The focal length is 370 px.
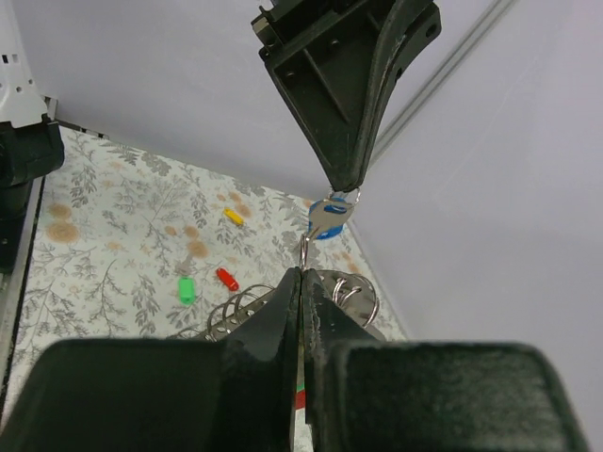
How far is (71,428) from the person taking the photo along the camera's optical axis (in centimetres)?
3.0

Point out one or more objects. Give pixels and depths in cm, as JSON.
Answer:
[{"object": "blue-tagged key", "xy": [330, 218], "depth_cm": 19.8}]

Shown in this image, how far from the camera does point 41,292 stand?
1.447ft

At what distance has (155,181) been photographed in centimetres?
69.6

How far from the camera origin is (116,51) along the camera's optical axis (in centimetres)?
65.7

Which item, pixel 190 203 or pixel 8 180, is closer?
pixel 8 180

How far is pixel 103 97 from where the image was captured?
70.9cm

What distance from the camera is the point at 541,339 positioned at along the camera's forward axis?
65.0 cm

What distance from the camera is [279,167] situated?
98.1 cm

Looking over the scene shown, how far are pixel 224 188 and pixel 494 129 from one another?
1.952 feet

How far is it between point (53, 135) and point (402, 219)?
0.747 meters

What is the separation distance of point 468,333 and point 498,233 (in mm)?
215

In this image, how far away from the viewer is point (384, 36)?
7.45 inches

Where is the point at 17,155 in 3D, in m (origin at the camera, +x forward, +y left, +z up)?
(0.391, 0.308, 0.080)

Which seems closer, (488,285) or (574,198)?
(574,198)

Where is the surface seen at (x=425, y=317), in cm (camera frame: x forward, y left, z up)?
(83.6, -27.4, -19.9)

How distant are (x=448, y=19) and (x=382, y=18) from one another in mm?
757

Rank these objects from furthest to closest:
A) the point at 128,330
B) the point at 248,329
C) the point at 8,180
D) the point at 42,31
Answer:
the point at 42,31 > the point at 128,330 > the point at 8,180 > the point at 248,329
